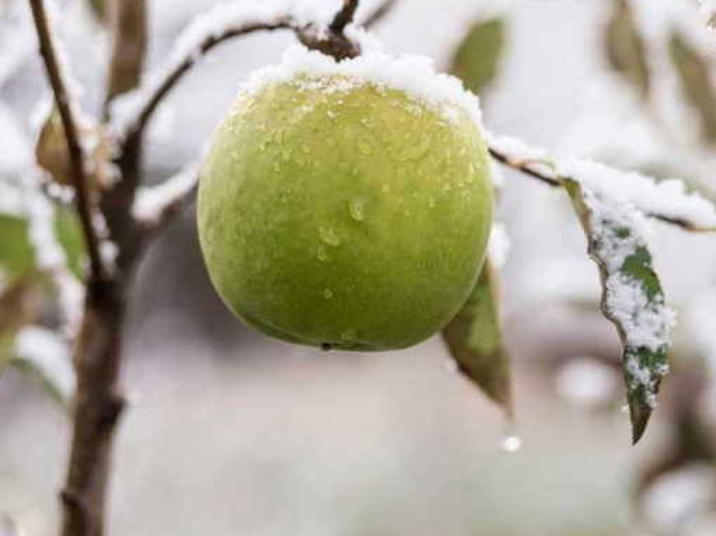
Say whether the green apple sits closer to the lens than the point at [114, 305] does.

yes

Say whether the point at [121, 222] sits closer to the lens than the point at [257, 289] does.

no

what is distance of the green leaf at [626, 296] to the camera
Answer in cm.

43.5 cm

